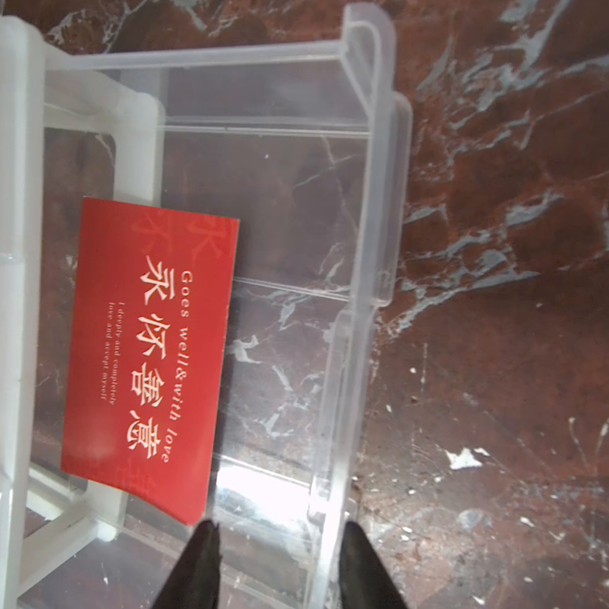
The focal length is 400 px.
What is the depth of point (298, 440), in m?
0.190
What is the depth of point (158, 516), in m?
0.229
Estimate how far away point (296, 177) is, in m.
0.179
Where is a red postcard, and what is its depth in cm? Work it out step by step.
Position in the image: (150, 358)
Endpoints: (128, 492), (161, 209)
Span in the image = √((161 - 128)² + (492 - 209)²) = 285 px
Real span ≈ 14.2 cm
Depth = focal length · real span / span in the image = 400 · 14.2 / 285 = 19.9 cm
